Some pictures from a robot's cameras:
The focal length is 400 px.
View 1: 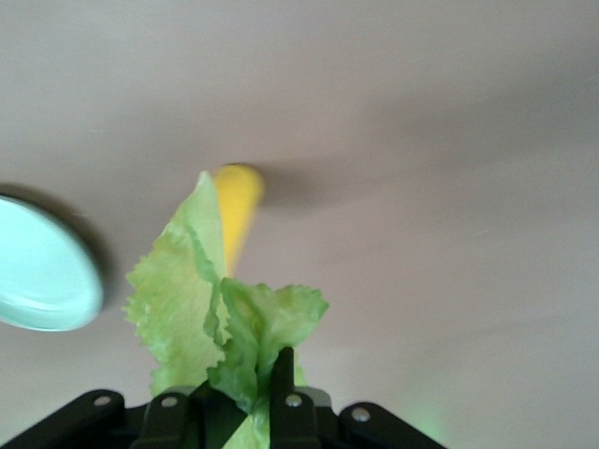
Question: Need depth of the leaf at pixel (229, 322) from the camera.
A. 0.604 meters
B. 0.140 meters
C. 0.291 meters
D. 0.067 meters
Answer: B

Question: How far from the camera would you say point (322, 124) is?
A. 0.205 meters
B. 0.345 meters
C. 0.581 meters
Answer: B

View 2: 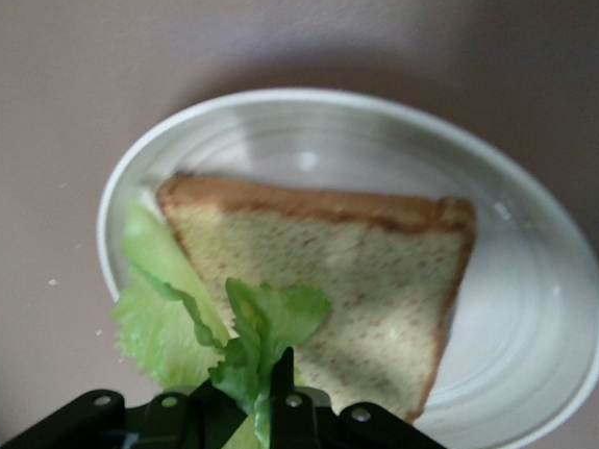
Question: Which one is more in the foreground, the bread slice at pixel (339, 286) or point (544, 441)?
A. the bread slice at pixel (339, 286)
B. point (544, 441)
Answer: A

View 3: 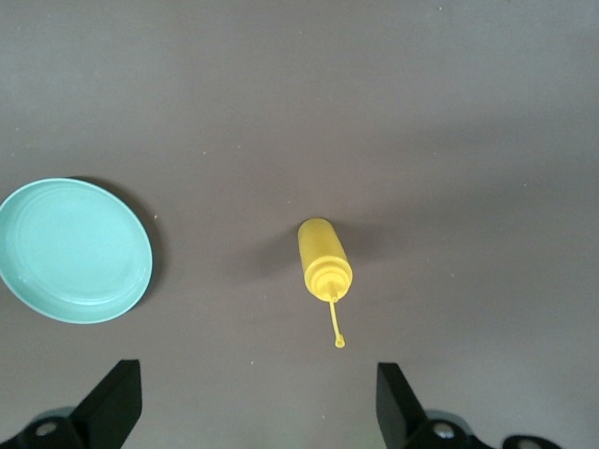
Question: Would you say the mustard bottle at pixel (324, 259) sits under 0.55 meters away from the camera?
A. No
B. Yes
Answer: B

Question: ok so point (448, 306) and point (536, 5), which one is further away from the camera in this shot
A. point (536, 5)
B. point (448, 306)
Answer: B

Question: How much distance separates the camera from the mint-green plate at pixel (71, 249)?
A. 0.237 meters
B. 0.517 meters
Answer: B

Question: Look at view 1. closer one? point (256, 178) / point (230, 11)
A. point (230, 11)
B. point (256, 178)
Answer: A

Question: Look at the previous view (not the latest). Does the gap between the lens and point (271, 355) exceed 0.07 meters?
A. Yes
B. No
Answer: A

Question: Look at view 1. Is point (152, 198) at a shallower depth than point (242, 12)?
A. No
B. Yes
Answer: A

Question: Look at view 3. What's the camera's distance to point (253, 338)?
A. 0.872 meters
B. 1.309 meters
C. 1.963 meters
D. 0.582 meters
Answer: D

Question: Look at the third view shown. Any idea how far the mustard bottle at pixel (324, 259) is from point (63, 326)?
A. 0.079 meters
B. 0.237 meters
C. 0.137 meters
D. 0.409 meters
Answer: D

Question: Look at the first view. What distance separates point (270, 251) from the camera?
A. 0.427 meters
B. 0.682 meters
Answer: A

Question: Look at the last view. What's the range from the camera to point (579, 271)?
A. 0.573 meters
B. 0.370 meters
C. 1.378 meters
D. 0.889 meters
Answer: A

